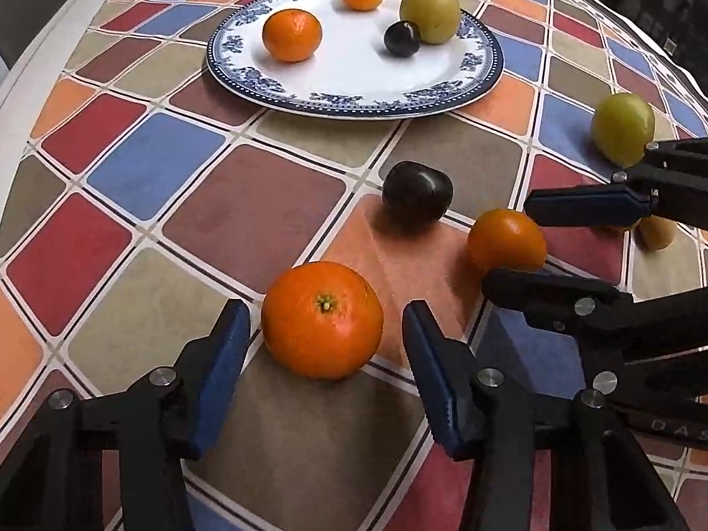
Query: So if the green-yellow fruit located at column 430, row 4 were to go to where the large orange located at column 321, row 314 is, what's that move in the camera's left/right, up/down and forward/back?
Result: 0.075 meters to the left; 0.180 meters down; 0.114 meters back.
Query: To head to the blue-rimmed plate located at column 351, row 79, should the large orange located at column 321, row 314 move down or up in the image?
Result: Up.
Query: Assess: is the large orange located at column 321, row 314 narrow enough for a finger spread of 0.016 meters? (Y/N)
Result: N.
Query: With respect to the camera, is the large orange located at column 321, row 314 moved farther or closer when it's brought to the blue-rimmed plate located at column 351, row 79?
Result: Farther.
